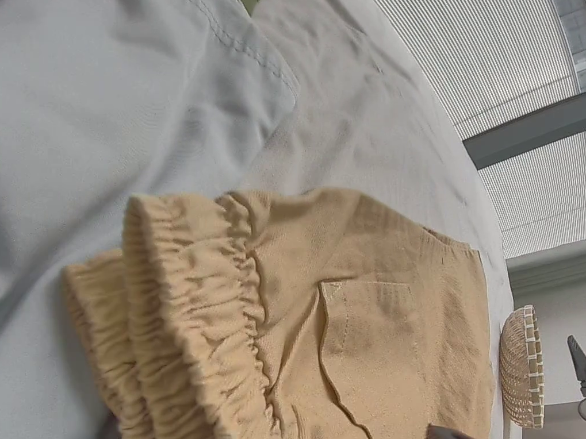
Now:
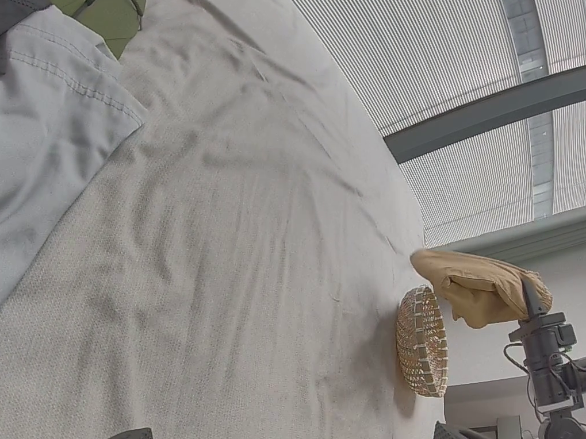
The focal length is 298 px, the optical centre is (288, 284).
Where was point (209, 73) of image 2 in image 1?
[335, 56]
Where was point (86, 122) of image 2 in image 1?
[240, 83]
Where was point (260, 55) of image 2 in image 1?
[373, 44]
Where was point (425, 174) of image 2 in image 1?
[504, 181]
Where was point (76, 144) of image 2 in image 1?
[228, 112]
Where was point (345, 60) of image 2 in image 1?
[423, 60]
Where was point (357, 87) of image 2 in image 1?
[436, 88]
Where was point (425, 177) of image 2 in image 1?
[504, 185]
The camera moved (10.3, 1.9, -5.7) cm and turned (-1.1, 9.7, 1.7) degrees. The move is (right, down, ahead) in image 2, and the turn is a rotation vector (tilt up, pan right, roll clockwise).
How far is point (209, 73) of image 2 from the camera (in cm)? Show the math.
Same point in image 1: (335, 56)
Lens distortion: too large to triangulate
Depth by eye: about 33.0 cm
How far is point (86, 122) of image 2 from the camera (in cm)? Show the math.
Same point in image 1: (240, 83)
Lens distortion: too large to triangulate
Depth by eye: about 18.1 cm
